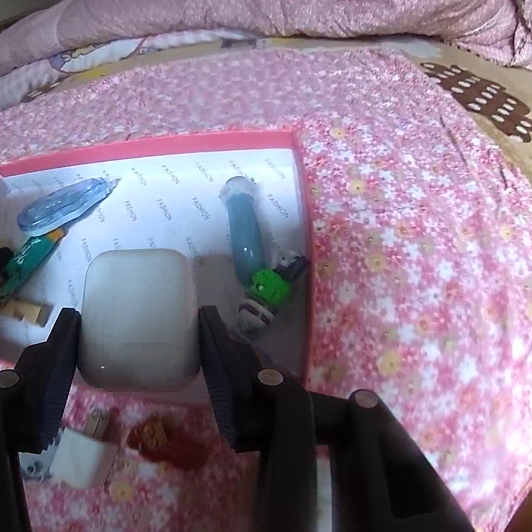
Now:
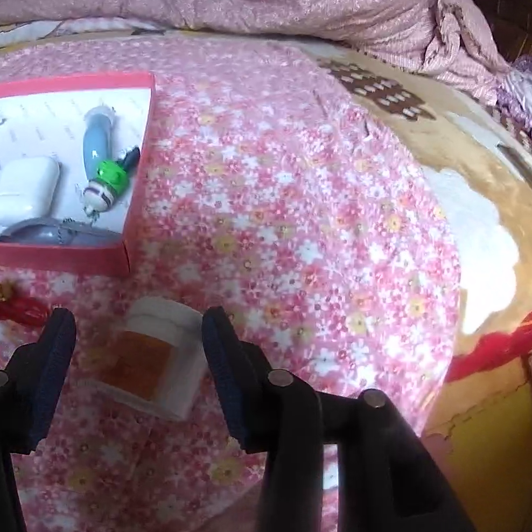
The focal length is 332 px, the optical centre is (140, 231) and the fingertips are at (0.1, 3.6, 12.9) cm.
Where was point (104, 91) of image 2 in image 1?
[235, 152]
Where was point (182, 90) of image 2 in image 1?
[319, 141]
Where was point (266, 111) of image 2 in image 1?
[408, 163]
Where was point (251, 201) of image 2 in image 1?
[415, 306]
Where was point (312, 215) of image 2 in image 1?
[471, 320]
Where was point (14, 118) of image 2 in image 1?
[128, 184]
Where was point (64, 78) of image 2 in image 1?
[186, 137]
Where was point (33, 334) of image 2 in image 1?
[190, 474]
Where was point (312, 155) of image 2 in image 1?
[461, 223]
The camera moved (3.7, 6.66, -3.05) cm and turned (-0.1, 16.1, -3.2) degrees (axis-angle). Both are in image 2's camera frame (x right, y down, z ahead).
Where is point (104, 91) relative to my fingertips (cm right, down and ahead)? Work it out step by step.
Match in image 1: (235, 152)
Lens distortion: too large to triangulate
Depth by eye ≈ 26.9 cm
Right of the camera ≈ -3.1 cm
Down from the camera ≈ -12.1 cm
From the fingertips = (right, down, depth) − fingertips = (-3.1, -12.1, 26.9) − (0.1, 3.6, 12.9) = (-3.2, -15.7, 14.0) cm
Between the fingers? no
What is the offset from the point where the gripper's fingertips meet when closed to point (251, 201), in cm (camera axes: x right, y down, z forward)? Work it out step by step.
Match in image 1: (415, 306)
Lens distortion: too large to triangulate
Depth by eye ≈ 19.8 cm
Right of the camera ≈ 6.9 cm
Down from the camera ≈ -1.8 cm
From the fingertips = (right, down, depth) − fingertips = (6.9, -1.8, 19.8) − (0.1, 3.6, 12.9) = (6.8, -5.4, 6.9) cm
Between the fingers? no
